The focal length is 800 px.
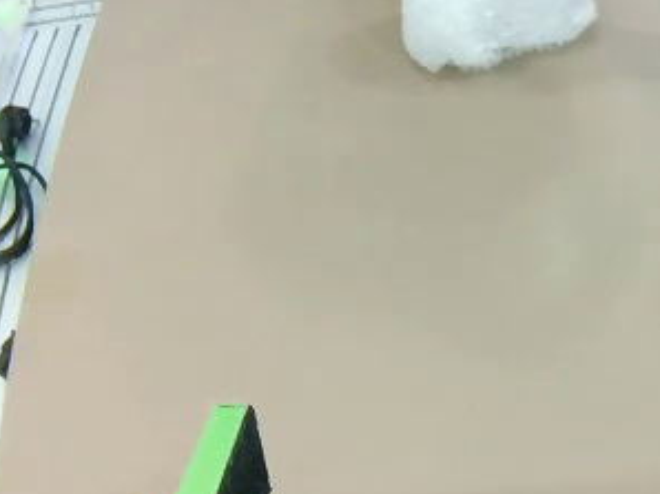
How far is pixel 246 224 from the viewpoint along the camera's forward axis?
1.888 feet

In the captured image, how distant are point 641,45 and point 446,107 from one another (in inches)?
6.93

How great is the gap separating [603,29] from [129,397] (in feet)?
1.544

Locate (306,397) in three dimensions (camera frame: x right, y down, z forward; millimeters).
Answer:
(-16, 93, 495)

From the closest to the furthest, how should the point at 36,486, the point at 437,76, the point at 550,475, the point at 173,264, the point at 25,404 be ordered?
1. the point at 550,475
2. the point at 36,486
3. the point at 25,404
4. the point at 173,264
5. the point at 437,76

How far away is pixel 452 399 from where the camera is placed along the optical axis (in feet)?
1.570

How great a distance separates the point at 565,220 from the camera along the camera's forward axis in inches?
21.04

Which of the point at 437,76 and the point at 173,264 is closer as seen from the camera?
the point at 173,264

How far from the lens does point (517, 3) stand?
0.576 m

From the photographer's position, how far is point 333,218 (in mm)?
567

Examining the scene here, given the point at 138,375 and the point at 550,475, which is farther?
the point at 138,375

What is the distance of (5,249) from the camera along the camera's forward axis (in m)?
0.761

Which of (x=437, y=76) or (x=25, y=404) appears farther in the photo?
(x=437, y=76)

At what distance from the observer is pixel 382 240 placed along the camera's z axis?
0.551m

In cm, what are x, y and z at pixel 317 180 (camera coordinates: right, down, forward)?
(-0.9, -4.8, 58.7)

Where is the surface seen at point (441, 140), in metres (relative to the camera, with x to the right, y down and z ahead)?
(0.082, -0.079, 0.591)

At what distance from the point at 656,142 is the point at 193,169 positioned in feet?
1.148

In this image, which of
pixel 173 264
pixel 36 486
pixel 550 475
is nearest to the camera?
pixel 550 475

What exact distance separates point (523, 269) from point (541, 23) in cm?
20.5

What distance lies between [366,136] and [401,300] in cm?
14.4

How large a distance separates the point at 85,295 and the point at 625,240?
1.243 ft

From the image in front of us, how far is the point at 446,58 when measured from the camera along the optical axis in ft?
1.978

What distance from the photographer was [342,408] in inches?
19.20
